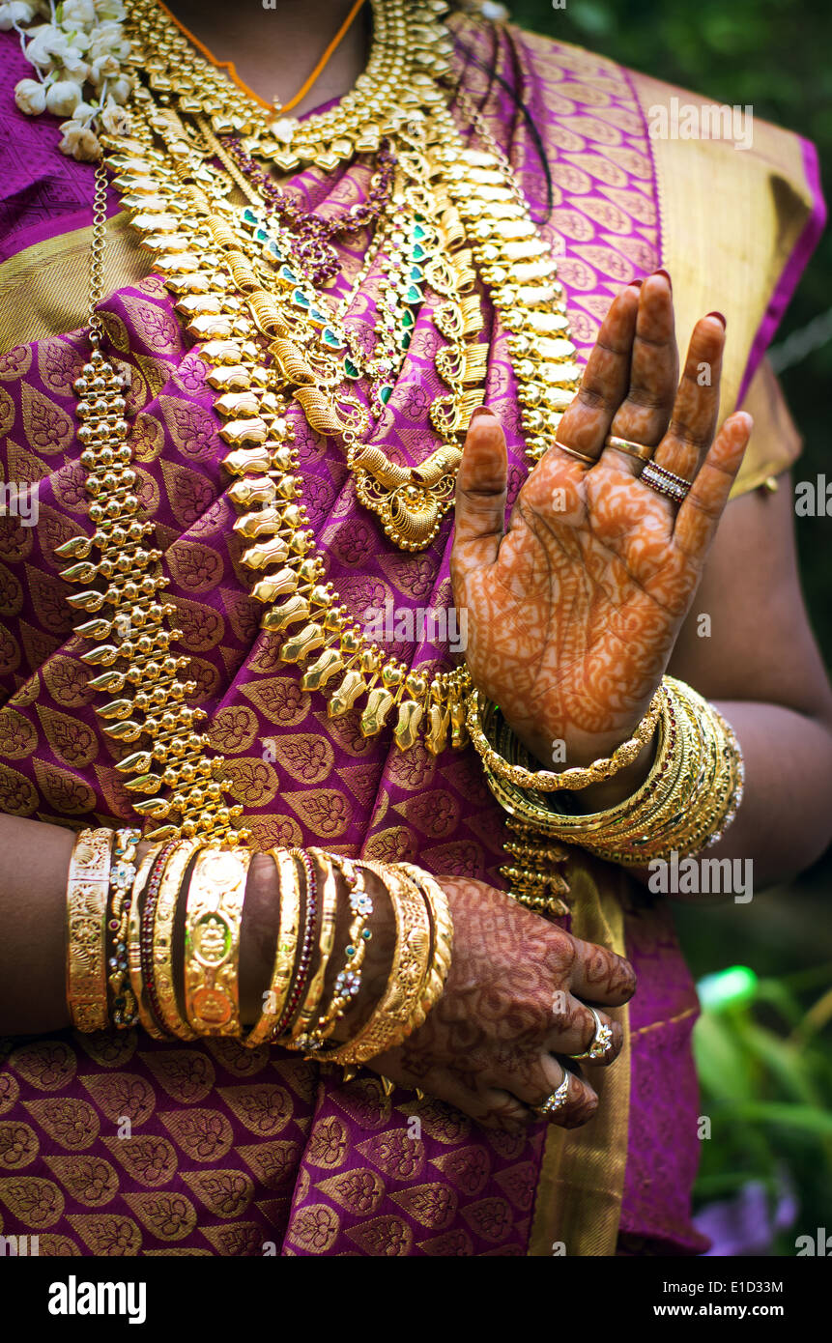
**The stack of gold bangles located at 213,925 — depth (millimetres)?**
468

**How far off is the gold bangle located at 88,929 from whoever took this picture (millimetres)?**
468

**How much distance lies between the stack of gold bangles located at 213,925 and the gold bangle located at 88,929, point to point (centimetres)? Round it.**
4

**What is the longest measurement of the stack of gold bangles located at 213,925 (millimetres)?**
128

